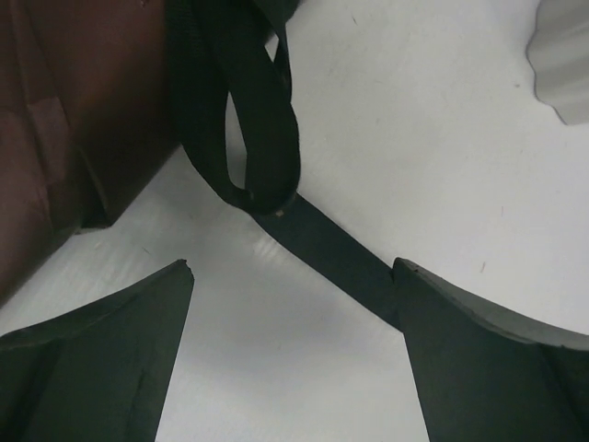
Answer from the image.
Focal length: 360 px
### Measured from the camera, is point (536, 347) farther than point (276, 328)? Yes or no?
no

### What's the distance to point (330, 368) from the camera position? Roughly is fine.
about 7 inches

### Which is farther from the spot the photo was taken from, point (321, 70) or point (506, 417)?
point (321, 70)

